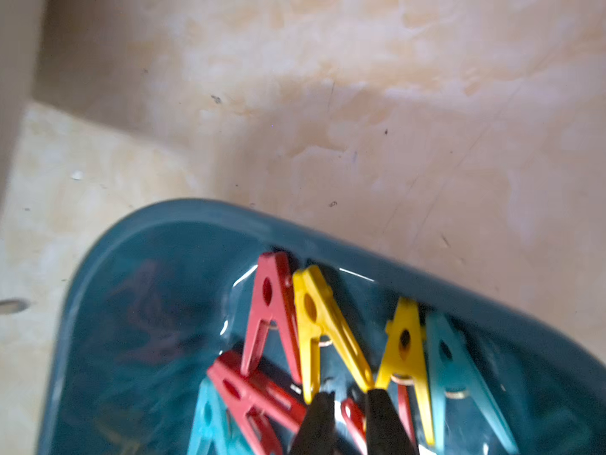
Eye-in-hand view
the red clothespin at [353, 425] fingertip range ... 43 mm
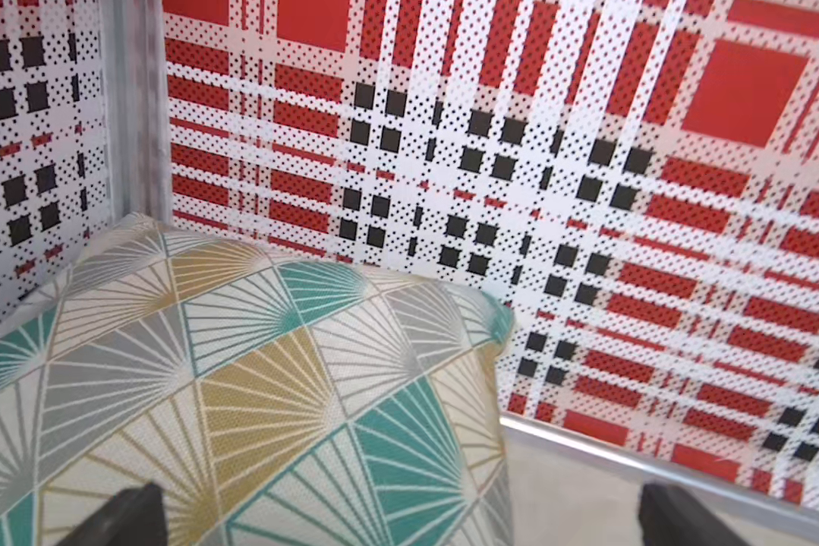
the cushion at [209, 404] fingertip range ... 188 mm
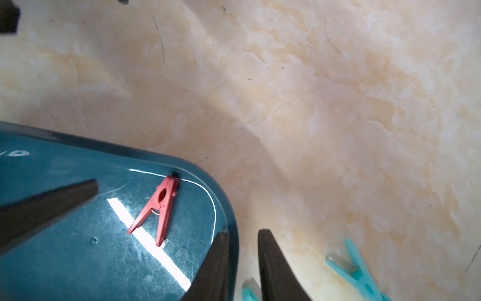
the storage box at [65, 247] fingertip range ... 164 mm
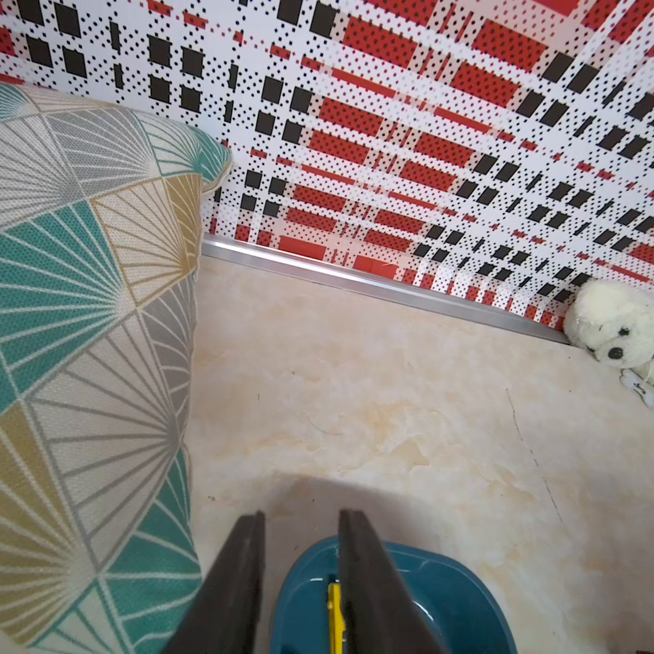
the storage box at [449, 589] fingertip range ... 252 mm
